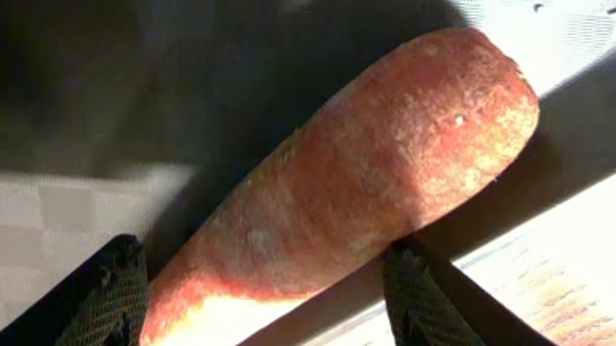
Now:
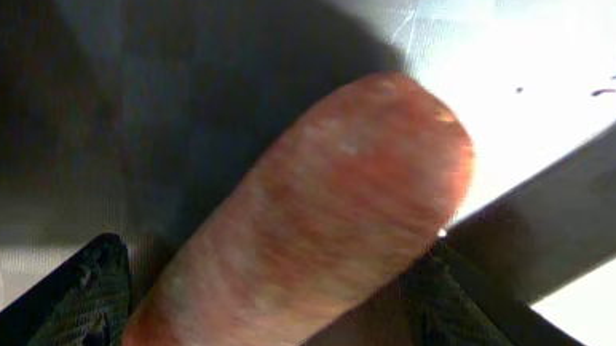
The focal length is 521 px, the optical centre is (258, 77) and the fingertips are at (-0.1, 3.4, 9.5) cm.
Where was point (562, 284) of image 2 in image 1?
[560, 201]
